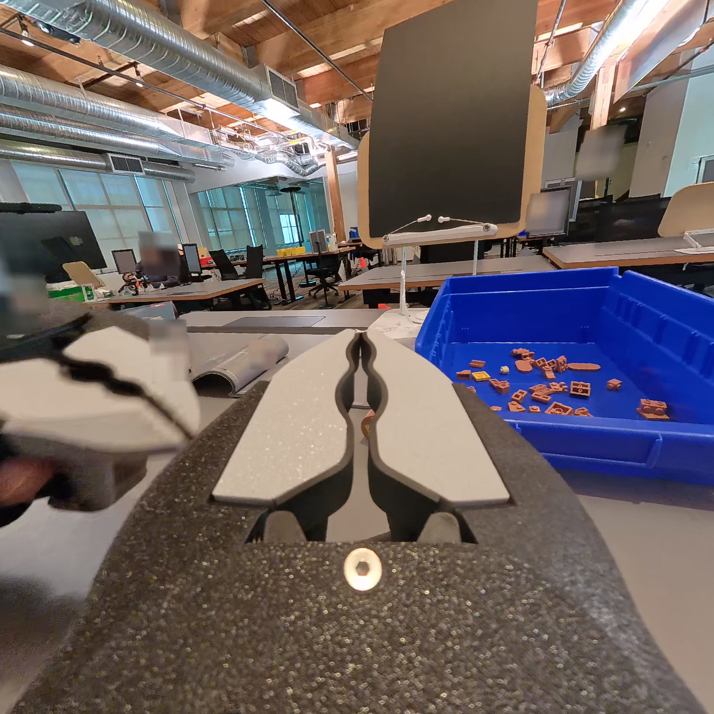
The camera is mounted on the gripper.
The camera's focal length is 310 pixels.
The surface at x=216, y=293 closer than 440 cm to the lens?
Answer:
Yes.
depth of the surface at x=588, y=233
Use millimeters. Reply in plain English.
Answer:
The distance from the camera to the surface at x=588, y=233 is 2325 mm.
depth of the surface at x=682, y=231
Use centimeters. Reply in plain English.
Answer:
From the viewpoint of this photo, the surface at x=682, y=231 is 140.4 cm away.
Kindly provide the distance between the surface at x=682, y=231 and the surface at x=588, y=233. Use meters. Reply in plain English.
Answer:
The surface at x=588, y=233 lies at a distance from the surface at x=682, y=231 of about 1.022 m.
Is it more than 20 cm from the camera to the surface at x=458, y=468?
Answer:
No.
